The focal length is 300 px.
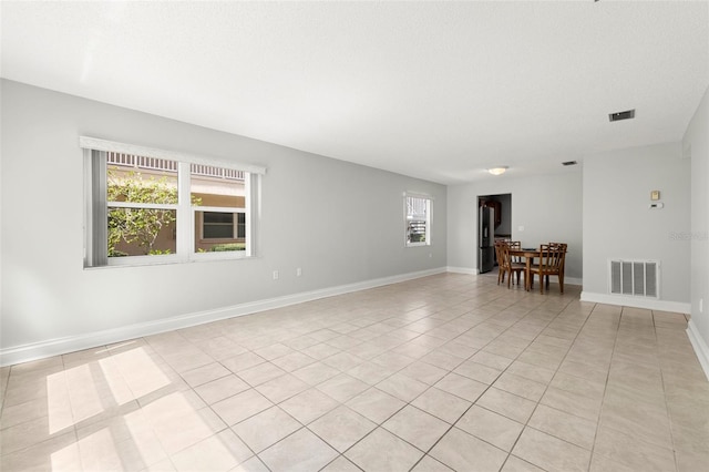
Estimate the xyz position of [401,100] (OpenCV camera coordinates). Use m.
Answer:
(0.48, -1.37, 3.04)

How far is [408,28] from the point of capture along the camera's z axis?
6.42ft

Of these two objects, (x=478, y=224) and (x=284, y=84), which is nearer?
(x=284, y=84)

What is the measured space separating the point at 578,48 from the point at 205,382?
12.2 feet

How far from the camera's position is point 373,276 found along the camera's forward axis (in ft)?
20.5

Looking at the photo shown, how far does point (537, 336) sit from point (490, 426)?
196 cm

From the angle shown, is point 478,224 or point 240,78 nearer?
point 240,78

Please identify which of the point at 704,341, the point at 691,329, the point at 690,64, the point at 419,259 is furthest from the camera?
the point at 419,259

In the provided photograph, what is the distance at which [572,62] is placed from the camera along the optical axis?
7.64ft

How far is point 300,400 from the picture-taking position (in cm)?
209

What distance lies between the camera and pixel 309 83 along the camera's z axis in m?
2.71

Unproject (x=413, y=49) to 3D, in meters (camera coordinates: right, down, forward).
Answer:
(0.43, -1.35, 2.18)

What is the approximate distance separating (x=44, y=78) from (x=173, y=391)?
2.91 m

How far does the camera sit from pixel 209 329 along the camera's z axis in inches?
141

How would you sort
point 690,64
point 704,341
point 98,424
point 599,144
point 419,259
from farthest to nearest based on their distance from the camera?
1. point 419,259
2. point 599,144
3. point 704,341
4. point 690,64
5. point 98,424

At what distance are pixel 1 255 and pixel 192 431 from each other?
2479mm

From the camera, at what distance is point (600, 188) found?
4855 mm

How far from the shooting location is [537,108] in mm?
3193

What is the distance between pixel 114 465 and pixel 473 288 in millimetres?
5823

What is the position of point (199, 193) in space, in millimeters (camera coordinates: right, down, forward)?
(-2009, -554, 3908)

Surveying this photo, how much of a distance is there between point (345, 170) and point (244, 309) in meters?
3.02

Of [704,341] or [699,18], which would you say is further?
[704,341]

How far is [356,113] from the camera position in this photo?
11.1ft
